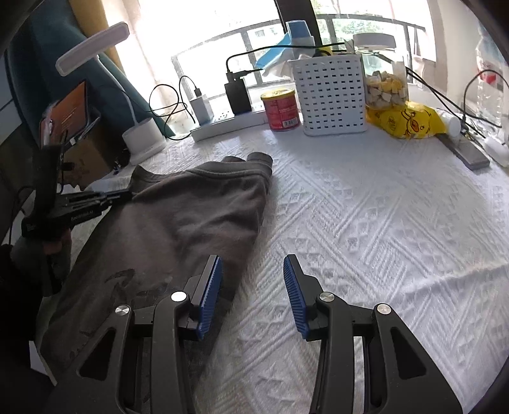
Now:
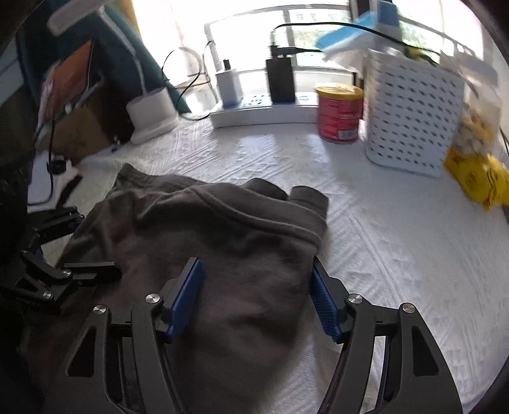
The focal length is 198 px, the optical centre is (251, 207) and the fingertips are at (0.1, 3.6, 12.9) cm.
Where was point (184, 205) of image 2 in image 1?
[183, 178]
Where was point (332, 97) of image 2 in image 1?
[272, 99]
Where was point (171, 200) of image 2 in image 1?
[174, 177]
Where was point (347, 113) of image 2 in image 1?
[285, 107]
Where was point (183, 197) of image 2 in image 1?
[182, 175]
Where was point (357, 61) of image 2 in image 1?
[286, 70]
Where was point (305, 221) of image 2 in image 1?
[257, 167]
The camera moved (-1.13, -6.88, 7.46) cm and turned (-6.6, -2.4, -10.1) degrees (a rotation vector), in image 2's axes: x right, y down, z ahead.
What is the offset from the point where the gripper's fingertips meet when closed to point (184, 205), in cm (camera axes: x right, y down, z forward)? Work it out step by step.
In image 1: (183, 178)
Lens distortion: small
Corrected for the turn = (183, 178) rotated by (6.6, 2.4, 10.1) degrees = (199, 144)
Disparity in y = 144 - 205 = -61 px
Pixels from centre = 144 - 207 = -63 px
Depth = (focal length · move down - pixels from centre · move ahead) / disparity = (198 · (-6.88) - (-63) · 7.46) / (-61) = (-1362.24 - (-469.98)) / (-61) = -892.26 / (-61) = 14.6 cm
Right of the camera ≈ -5.1 cm
Down from the camera ≈ -0.1 cm
Offset = (right, down, depth) - fingertips = (-5.1, -0.1, 14.6) - (0.1, 3.6, 12.9) = (-5.2, -3.7, 1.7) cm
If I closed now, would that point be between the fingertips? no
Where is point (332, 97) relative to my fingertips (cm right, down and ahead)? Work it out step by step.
In image 1: (272, 99)
Lens distortion: too large to triangulate
Estimated depth ≈ 16.7 cm
Right of the camera ≈ 8.3 cm
Down from the camera ≈ -11.1 cm
Offset = (right, down, depth) - fingertips = (8.3, -11.1, 16.7) - (0.1, 3.6, 12.9) = (8.2, -14.7, 3.8) cm
If I closed now, would that point be between the fingertips? no
